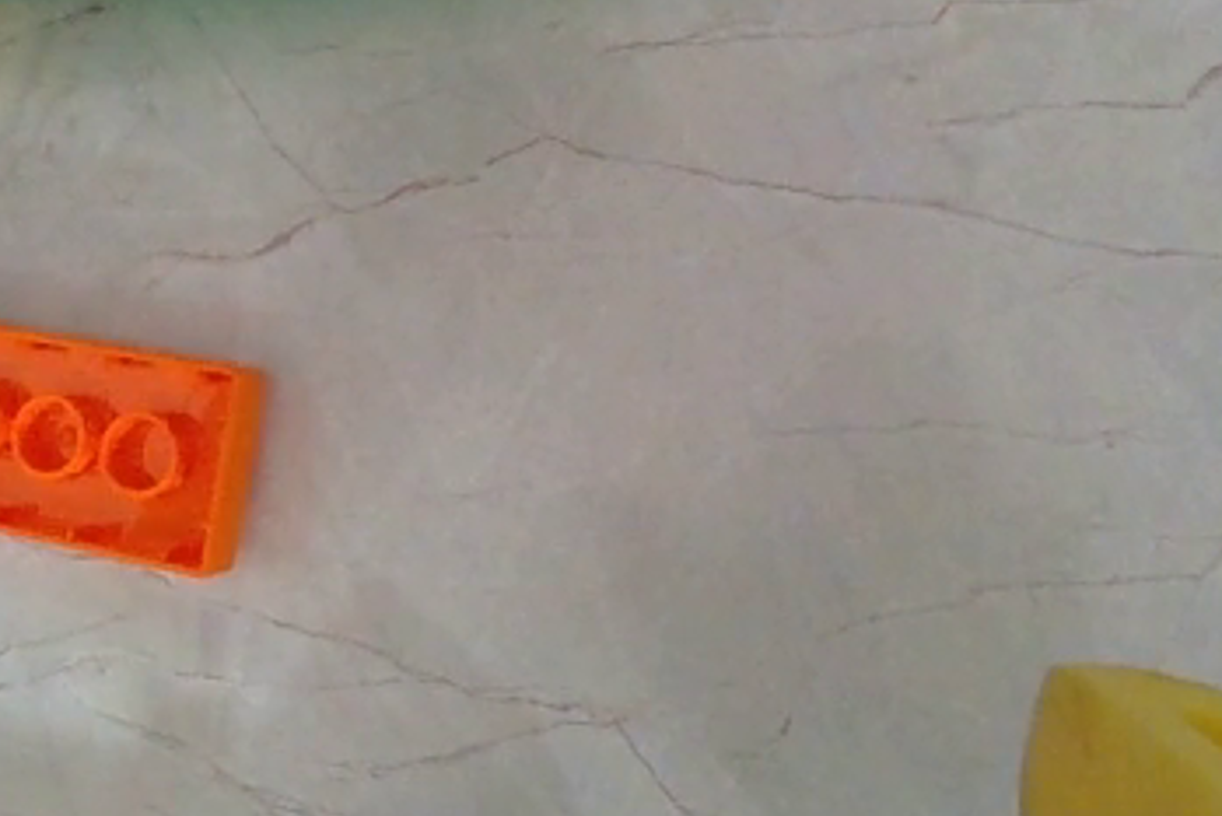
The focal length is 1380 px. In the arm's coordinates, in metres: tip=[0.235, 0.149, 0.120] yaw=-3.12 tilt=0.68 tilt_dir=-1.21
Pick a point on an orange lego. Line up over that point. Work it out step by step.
Orange lego: at (57, 439)
Going straight down, the gripper lands at: (682, 598)
Error right in the picture ≈ -0.097 m
Error up in the picture ≈ 0.024 m
Picture right, in the arm's axes = (cos(yaw), sin(yaw)) = (cos(-3.12), sin(-3.12)) = (-1.000, -0.022)
Picture up, in the arm's axes = (-sin(yaw), cos(yaw)) = (0.022, -1.000)
Move = error right × picture right + error up × picture up = -0.097 × (-1.000, -0.022) + 0.024 × (0.022, -1.000) = (0.098, -0.022) m
New position = tip + move = (0.235, 0.149) + (0.098, -0.022) = (0.333, 0.127) m
Distance to move = √(0.098² + (-0.022)²) = 0.100 m
Already lined up (within 0.02 m)? 0.100 ≥ 0.02, so no
